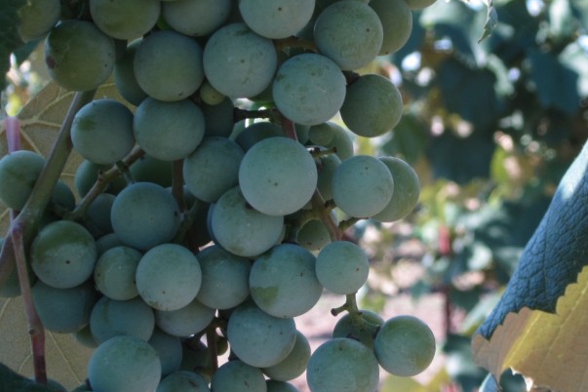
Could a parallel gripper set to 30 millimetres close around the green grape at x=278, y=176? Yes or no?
yes
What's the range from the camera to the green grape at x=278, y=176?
roughly 262 millimetres
